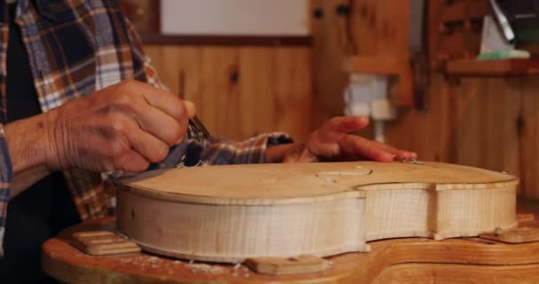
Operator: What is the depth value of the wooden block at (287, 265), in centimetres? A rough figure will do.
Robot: 91
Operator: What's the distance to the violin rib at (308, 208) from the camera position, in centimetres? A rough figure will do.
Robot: 94
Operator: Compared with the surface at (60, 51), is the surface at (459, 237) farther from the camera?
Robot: nope
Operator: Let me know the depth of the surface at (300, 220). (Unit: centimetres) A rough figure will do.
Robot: 94
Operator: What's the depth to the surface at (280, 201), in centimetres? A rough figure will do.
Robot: 93
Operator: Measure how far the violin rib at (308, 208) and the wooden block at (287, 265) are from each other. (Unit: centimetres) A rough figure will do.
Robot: 5
